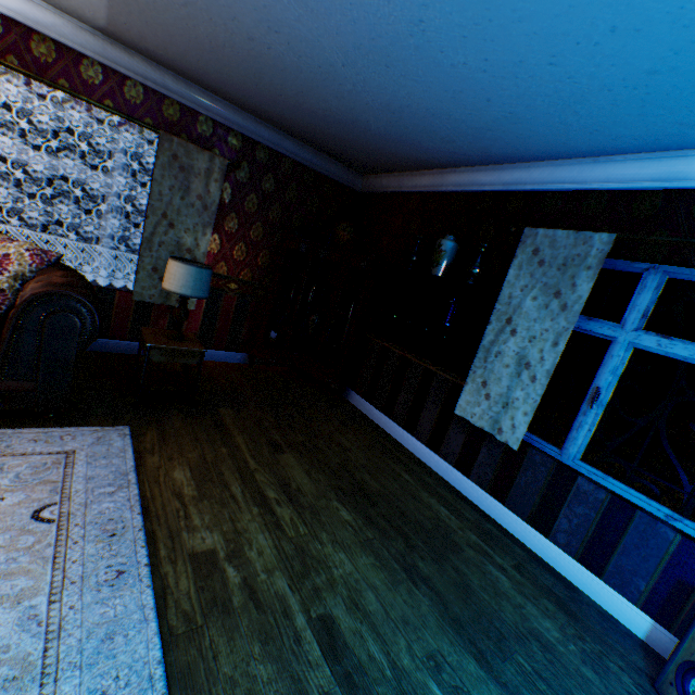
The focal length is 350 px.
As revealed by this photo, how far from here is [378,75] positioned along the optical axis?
2.60 m

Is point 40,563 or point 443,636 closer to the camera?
point 40,563

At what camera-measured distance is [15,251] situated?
2.87 meters

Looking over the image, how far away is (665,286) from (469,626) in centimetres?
288

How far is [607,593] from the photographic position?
2.53 m

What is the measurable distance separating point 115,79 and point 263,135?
1548 millimetres

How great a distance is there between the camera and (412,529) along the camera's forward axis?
9.04 ft

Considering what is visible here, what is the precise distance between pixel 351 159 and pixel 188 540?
462 cm

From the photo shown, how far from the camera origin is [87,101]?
3.37 metres

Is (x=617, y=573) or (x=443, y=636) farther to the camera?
(x=617, y=573)

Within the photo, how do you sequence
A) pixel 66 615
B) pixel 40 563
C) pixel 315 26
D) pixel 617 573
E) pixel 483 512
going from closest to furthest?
1. pixel 66 615
2. pixel 40 563
3. pixel 315 26
4. pixel 617 573
5. pixel 483 512

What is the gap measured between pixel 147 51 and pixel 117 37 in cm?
24

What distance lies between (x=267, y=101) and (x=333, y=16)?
5.87 feet

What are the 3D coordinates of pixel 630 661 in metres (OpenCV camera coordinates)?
(1.76, 1.95, 2.16)

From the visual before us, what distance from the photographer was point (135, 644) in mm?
1457

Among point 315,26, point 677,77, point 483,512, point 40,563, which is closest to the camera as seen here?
point 40,563

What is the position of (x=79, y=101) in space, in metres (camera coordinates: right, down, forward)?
(-2.64, -2.42, 3.42)

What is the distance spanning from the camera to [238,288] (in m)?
4.90

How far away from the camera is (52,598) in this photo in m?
1.53

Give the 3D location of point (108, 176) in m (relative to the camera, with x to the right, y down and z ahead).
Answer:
(-2.62, -1.87, 3.80)

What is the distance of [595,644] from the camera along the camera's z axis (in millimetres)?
2205

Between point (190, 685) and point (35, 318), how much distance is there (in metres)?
2.43

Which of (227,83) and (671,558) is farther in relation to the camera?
(227,83)
